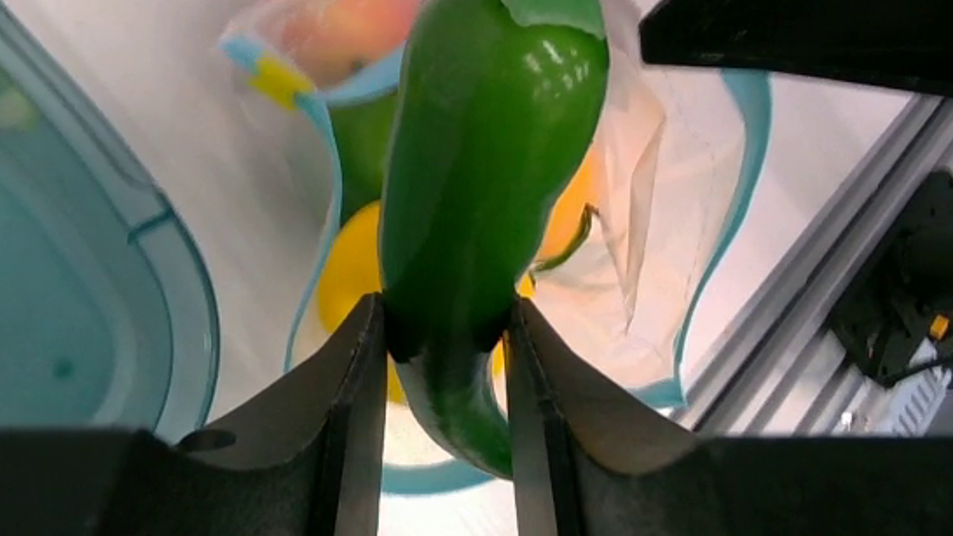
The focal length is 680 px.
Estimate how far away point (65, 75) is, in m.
0.244
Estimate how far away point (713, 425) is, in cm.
41.7
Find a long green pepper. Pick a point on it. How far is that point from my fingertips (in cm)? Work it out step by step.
Where the fingertips would meet: at (452, 316), depth ≈ 14.9 cm
Long green pepper: at (486, 170), depth ≈ 10.0 cm
Forward = object depth - fingertip depth = 10.0 - 14.9 = -4.9 cm
Right of the fingertips ≈ 0.5 cm
Down from the fingertips ≈ -2.8 cm
Total distance = √(forward² + right² + down²) = √((-4.9)² + 0.5² + (-2.8)²) = 5.7 cm
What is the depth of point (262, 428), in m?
0.078
